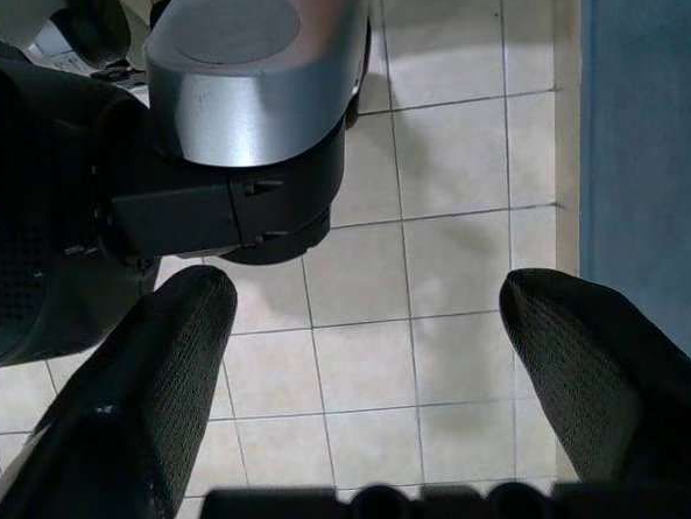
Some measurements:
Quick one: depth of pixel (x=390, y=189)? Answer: 82.7 cm.
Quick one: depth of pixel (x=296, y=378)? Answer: 95.4 cm.
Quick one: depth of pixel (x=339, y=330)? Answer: 91.7 cm.
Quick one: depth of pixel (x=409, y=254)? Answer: 85.8 cm.
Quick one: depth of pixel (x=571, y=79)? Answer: 70.8 cm.
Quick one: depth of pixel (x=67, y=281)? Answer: 15.9 cm.
